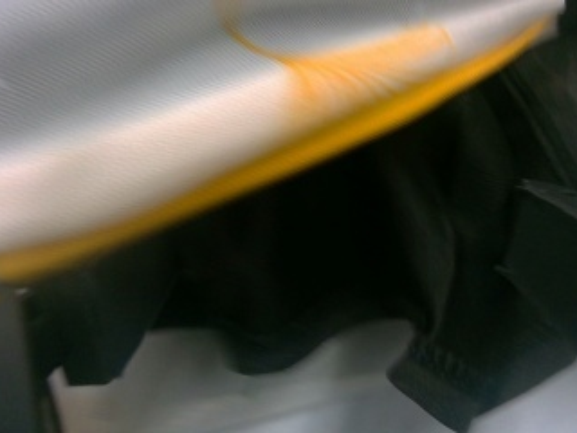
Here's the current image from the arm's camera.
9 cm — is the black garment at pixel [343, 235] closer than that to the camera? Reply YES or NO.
NO

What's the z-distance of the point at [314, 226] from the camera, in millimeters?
164 mm

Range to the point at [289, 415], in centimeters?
15.1 cm

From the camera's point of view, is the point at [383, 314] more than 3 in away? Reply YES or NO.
YES

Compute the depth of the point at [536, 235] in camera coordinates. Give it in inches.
3.2 in

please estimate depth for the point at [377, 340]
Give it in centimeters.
16.0 cm

